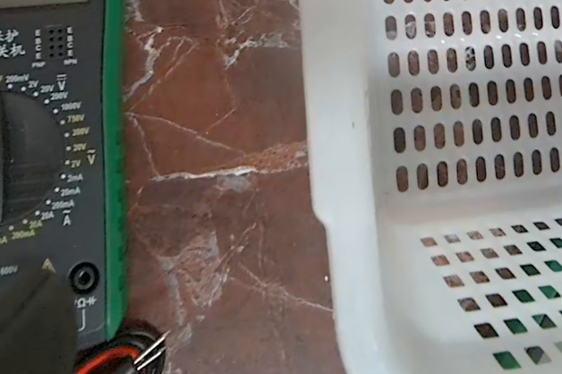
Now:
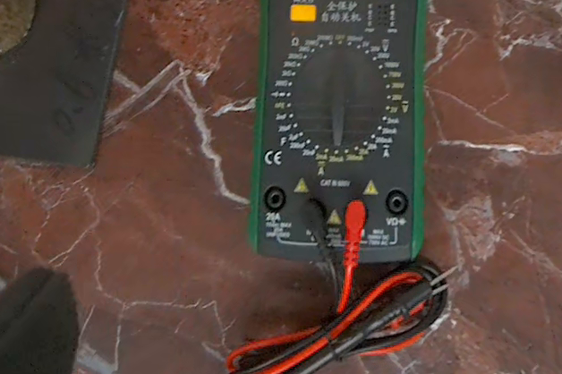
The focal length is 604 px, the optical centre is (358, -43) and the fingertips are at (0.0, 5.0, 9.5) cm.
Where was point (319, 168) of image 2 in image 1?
out of view
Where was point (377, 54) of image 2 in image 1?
[50, 94]
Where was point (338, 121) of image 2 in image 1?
out of view
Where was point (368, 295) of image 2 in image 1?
out of view
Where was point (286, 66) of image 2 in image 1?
out of view
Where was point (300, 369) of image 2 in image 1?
out of view
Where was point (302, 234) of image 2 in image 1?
out of view
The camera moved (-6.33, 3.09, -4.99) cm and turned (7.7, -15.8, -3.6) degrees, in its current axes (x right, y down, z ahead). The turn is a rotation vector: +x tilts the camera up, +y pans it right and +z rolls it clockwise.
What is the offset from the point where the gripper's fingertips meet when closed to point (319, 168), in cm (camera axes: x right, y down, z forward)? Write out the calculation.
Same point in image 1: out of view, so can't triangulate
Estimated depth ~ 27.7 cm
Right of the camera ~ -1.8 cm
Down from the camera ~ 9.1 cm
From the fingertips = (right, down, depth) - fingertips = (-1.8, 9.1, 27.7) - (0.0, 5.0, 9.5) = (-1.8, 4.1, 18.2) cm
Between the fingers? no
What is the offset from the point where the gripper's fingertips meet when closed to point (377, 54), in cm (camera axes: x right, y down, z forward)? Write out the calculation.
Same point in image 1: (50, 94)
Lens distortion: small
Without the rotation = (50, 94) rotated by (-7.7, 15.8, 3.6) degrees = (222, 151)
Disparity in x = 222 - 377 = -155 px
Pixels from centre = 222 - 358 = -136 px
Depth = (focal length * move right - pixels from centre * move ahead) / disparity = (604 * (-6.33) - (-136) * (-4.99)) / (-155) = (-3823.32 - 678.64) / (-155) = -4501.96 / (-155) = 29.0 cm
Right of the camera ~ 0.9 cm
Down from the camera ~ 4.3 cm
From the fingertips = (right, down, depth) - fingertips = (0.9, 4.3, 29.0) - (0.0, 5.0, 9.5) = (0.9, -0.7, 19.5) cm
Between the fingers? no
